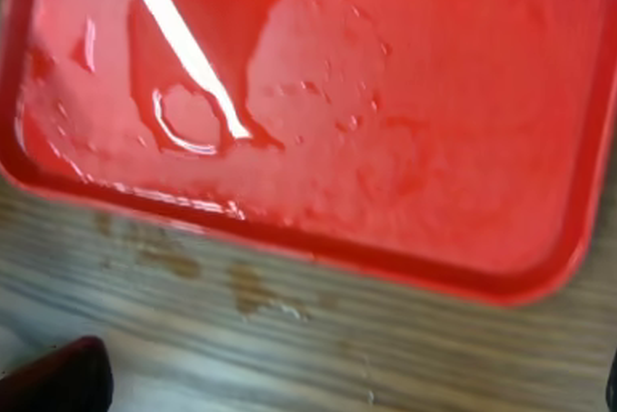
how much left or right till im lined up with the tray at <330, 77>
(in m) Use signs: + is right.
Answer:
-0.019
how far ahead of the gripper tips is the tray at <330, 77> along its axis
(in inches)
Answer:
9.8
